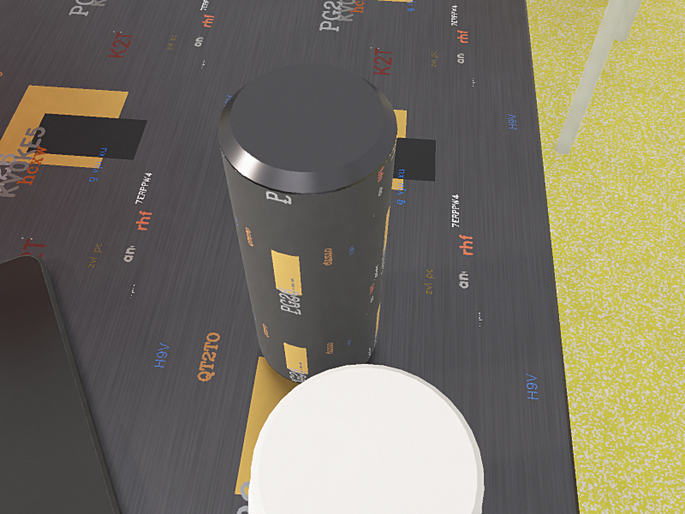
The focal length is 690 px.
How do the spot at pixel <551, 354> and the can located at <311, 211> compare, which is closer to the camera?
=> The can located at <311, 211>
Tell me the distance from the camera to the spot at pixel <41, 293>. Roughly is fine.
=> ~31 cm
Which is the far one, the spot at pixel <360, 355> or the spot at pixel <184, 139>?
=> The spot at pixel <184, 139>
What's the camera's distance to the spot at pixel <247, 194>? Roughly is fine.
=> ~20 cm
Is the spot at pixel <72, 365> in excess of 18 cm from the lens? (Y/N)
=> Y
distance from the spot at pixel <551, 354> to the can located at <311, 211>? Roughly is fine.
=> ~16 cm
